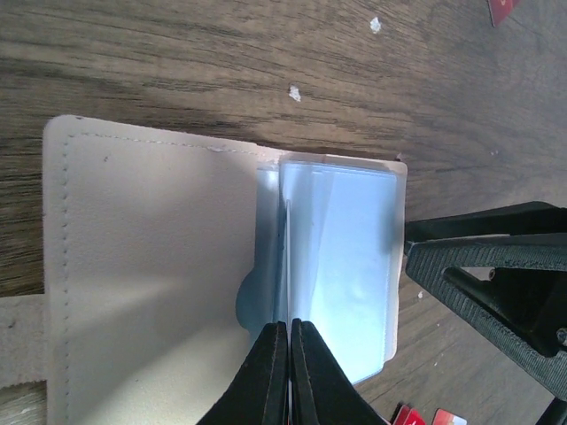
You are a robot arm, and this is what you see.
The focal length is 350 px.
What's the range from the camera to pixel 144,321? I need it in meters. 0.102
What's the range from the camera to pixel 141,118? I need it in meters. 0.102
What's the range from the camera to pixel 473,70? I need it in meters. 0.228
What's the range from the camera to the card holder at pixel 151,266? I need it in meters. 0.102
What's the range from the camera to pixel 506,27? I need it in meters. 0.253
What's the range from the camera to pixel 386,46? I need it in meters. 0.170
